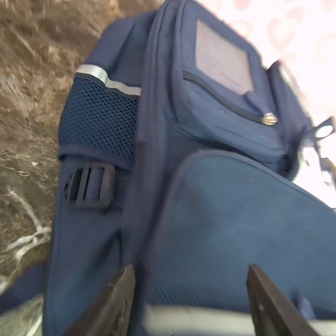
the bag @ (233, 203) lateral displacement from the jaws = Right by 0.03 meters
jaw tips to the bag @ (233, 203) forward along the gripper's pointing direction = 0.05 meters
